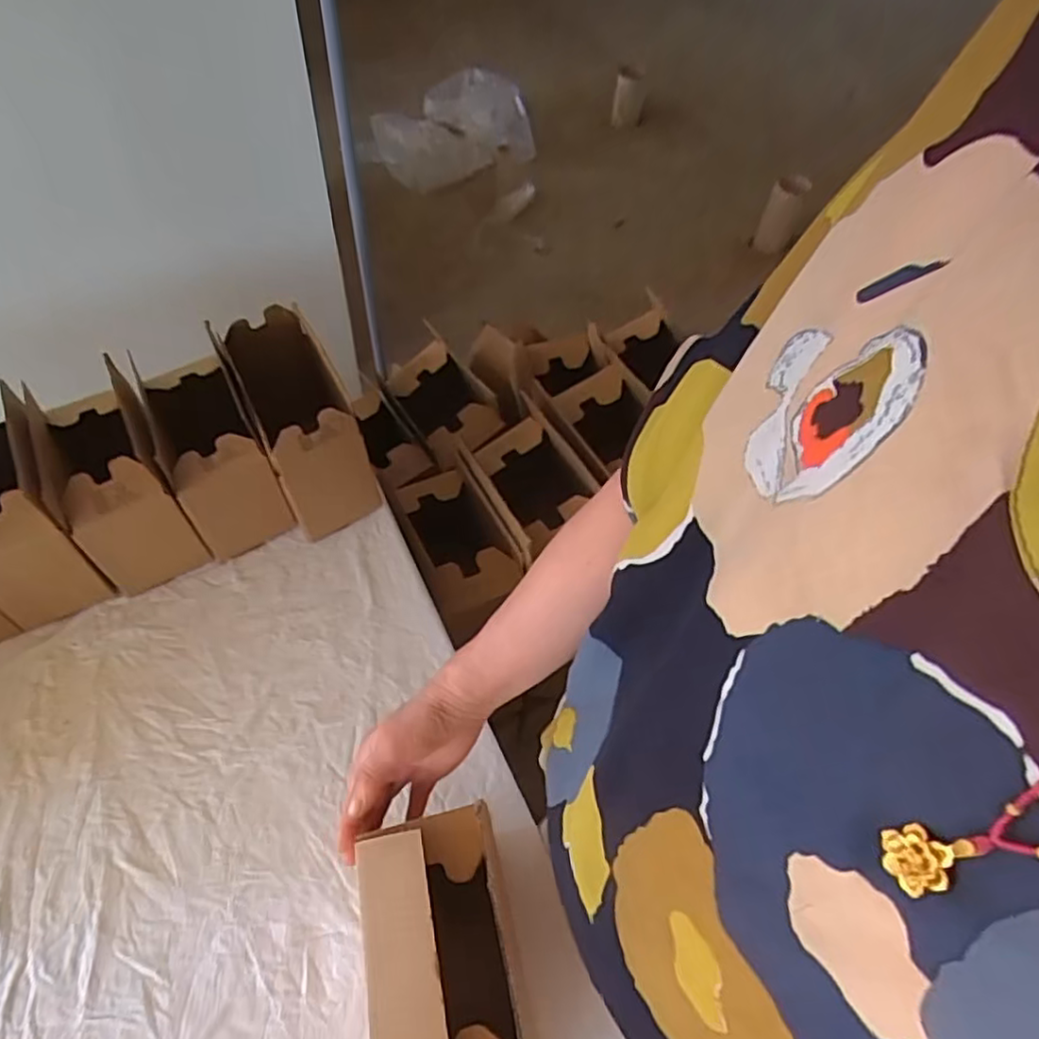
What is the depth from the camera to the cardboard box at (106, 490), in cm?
78.9
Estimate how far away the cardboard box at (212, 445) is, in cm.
81.9
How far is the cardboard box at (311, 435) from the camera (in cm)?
80.9
